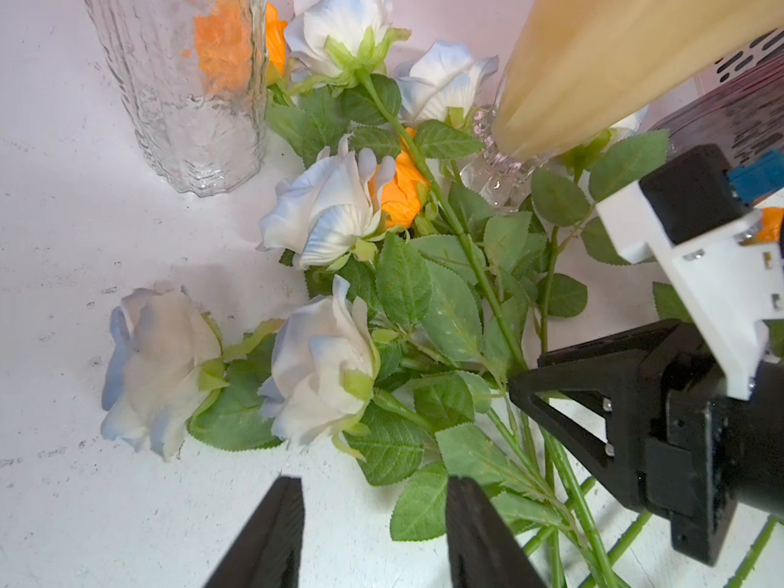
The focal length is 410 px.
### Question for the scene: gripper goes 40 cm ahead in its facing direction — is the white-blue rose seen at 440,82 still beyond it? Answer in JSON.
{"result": false}

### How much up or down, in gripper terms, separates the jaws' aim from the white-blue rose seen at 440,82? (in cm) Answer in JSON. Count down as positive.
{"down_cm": -6.9}

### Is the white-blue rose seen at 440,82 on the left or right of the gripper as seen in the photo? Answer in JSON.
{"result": "right"}

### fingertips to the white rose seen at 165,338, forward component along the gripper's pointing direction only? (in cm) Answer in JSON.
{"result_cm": 9.0}

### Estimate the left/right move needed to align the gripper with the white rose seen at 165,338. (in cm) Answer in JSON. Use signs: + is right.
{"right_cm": -9.4}

